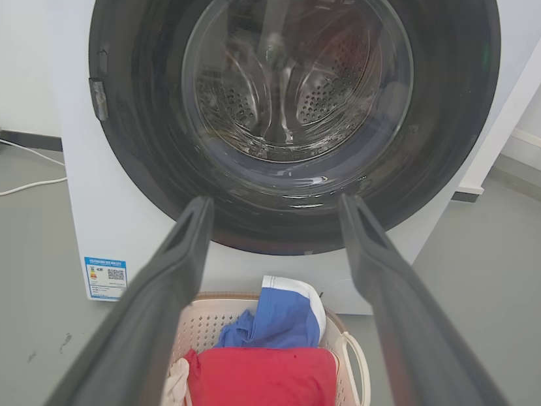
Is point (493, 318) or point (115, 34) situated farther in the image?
point (493, 318)

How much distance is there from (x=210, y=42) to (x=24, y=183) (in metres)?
0.82

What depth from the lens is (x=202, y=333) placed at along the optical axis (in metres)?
0.57

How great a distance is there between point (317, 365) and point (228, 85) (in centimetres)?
42.3

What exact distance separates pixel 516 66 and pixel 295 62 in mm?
302

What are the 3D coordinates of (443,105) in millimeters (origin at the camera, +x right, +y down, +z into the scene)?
(222, -126, 389)

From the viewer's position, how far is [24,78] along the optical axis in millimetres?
929

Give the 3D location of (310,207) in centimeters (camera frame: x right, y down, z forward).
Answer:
(6.0, 0.7, 48.6)

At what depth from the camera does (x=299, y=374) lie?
0.47 m

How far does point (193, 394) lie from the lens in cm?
51.6

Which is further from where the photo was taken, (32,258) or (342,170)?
(32,258)

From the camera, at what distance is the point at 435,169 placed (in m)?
0.43

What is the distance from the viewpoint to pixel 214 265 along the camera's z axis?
584 millimetres

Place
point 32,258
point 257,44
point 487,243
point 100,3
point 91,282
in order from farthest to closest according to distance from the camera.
point 487,243, point 32,258, point 91,282, point 257,44, point 100,3

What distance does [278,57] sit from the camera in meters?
0.42

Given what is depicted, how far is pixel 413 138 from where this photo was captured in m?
0.42

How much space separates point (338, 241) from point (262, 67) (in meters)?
0.28

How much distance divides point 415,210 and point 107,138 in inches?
17.25

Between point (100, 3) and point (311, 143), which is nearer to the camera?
point (100, 3)

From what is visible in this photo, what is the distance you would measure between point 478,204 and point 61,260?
1.43m

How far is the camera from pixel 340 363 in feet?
1.65

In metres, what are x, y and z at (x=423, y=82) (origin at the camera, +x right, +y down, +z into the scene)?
(0.193, -0.152, 0.382)

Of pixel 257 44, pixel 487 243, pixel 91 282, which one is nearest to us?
pixel 257 44
